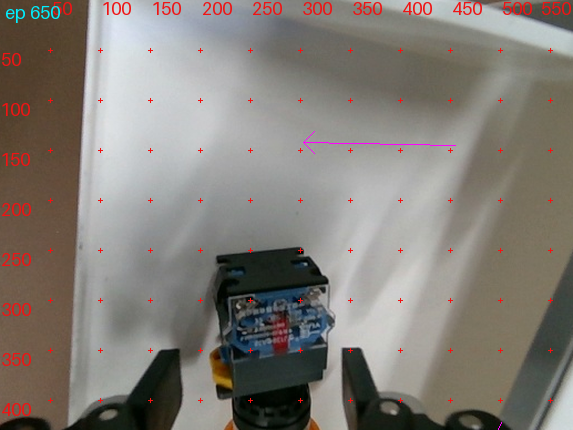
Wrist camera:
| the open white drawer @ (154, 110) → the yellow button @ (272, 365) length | 3.8 in |
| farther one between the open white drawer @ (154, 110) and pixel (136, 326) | pixel (136, 326) |
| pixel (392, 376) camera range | 8.0 in |
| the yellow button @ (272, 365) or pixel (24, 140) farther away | pixel (24, 140) |
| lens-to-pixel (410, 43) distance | 5.5 in |
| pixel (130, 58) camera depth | 5.0 in |
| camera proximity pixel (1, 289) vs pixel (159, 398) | pixel (159, 398) |
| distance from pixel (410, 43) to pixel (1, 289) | 14.6 in |
